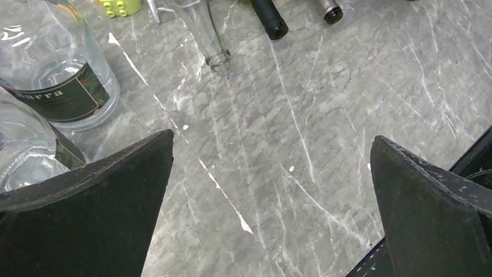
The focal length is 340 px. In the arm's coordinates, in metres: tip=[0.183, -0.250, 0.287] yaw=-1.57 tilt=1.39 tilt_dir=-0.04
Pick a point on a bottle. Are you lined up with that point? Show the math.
Bottle: at (32, 46)
Spot straight below the gripper: (228, 226)
Offset right in the image ≈ -0.185 m
Offset up in the image ≈ 0.116 m
Image right, in the arm's axes = (cos(yaw), sin(yaw)) = (cos(-1.57), sin(-1.57)) = (0.001, -1.000)
Image up, in the arm's axes = (-sin(yaw), cos(yaw)) = (1.000, 0.001)
Move = offset right × image right + offset up × image up = -0.185 × (0.001, -1.000) + 0.116 × (1.000, 0.001) = (0.116, 0.185) m
New position = tip + move = (0.183, -0.250) + (0.116, 0.185) = (0.299, -0.065) m
Length of the move = √(0.116² + 0.185²) = 0.218 m
Lined up (within 0.02 m)? 0.218 ≥ 0.02, so no
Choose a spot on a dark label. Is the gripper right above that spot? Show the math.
Dark label: at (67, 101)
Spot straight below the gripper: (228, 226)
Offset right in the image ≈ -0.172 m
Offset up in the image ≈ 0.097 m
Image right, in the arm's axes = (cos(yaw), sin(yaw)) = (cos(-1.57), sin(-1.57)) = (0.001, -1.000)
Image up, in the arm's axes = (-sin(yaw), cos(yaw)) = (1.000, 0.001)
Move = offset right × image right + offset up × image up = -0.172 × (0.001, -1.000) + 0.097 × (1.000, 0.001) = (0.097, 0.172) m
New position = tip + move = (0.183, -0.250) + (0.097, 0.172) = (0.280, -0.078) m
Length of the move = √(0.097² + 0.172²) = 0.197 m
Lined up (within 0.02 m)? 0.197 ≥ 0.02, so no
